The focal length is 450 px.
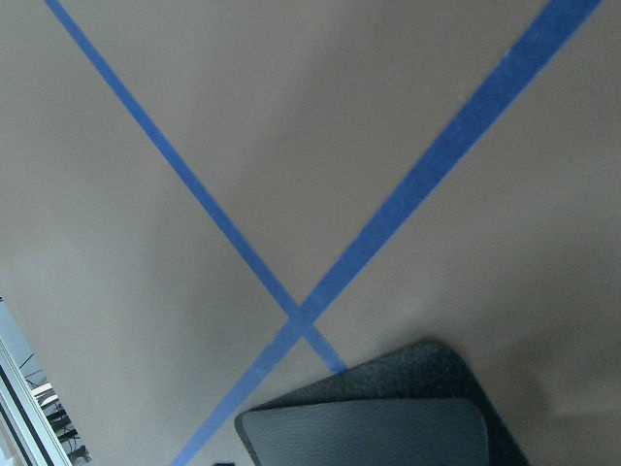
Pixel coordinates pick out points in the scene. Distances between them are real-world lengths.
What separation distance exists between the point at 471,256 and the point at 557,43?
6.8 cm

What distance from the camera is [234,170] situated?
21.3 cm

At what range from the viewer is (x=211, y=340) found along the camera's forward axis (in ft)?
0.882

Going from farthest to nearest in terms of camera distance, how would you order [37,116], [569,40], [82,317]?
[82,317] > [37,116] > [569,40]

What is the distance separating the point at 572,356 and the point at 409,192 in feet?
0.241

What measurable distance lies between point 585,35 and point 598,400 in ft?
0.354

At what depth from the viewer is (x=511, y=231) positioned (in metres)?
0.142

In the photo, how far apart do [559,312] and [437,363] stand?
5.0 cm

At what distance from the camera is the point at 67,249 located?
37.1cm

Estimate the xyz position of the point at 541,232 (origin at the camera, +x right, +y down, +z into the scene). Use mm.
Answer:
(70, 0, 136)

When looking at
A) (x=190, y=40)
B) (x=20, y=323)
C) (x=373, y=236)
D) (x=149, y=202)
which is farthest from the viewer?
(x=20, y=323)

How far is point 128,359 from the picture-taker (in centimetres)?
35.4

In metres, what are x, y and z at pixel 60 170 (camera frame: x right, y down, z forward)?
(-0.189, -0.046, 0.339)

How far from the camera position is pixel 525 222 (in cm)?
13.8

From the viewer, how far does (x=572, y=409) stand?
0.474ft

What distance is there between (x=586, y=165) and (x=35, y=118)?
0.368 metres

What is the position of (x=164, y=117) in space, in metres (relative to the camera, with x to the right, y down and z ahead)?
(-0.077, -0.060, 0.237)

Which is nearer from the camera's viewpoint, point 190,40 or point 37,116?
point 190,40

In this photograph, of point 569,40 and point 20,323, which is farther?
point 20,323

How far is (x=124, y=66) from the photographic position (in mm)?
247

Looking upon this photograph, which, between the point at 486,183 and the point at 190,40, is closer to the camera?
the point at 486,183

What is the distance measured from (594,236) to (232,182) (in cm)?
15.1

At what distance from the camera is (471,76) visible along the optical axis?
0.137 m
